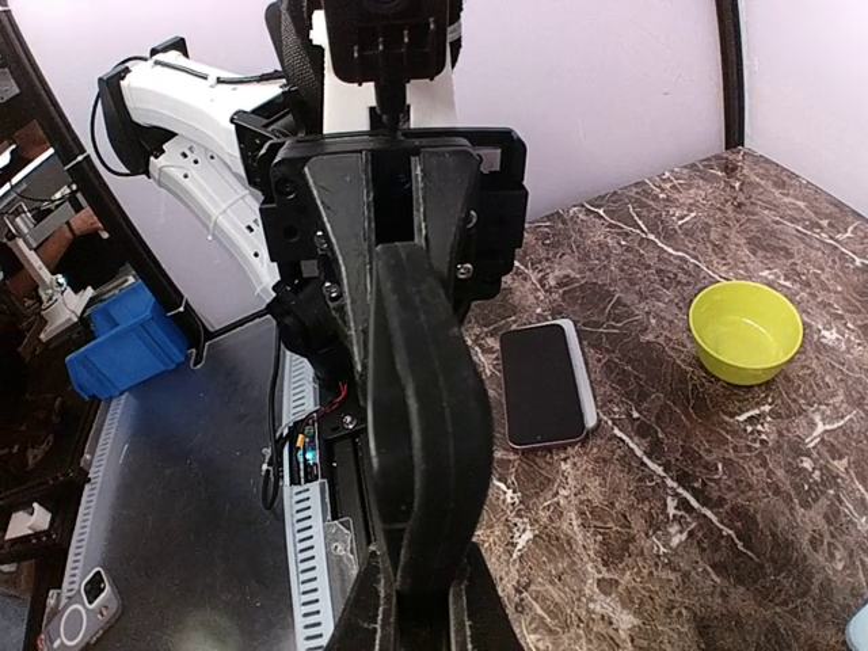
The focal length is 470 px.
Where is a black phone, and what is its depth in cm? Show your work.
Location: (547, 383)
Edge pixels: (505, 393), (588, 377)
Size in the image = sqrt((588 - 505)**2 + (393 - 377)**2) = 85 px
Actual size ~ 8.3 cm
Distance from the camera = focal length * actual size / size in the image = 470 * 8.3 / 85 = 45.9 cm
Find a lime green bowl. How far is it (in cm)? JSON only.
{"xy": [746, 326], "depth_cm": 38.7}
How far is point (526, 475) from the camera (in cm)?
38.5
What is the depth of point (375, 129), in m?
0.181
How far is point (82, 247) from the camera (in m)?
1.109
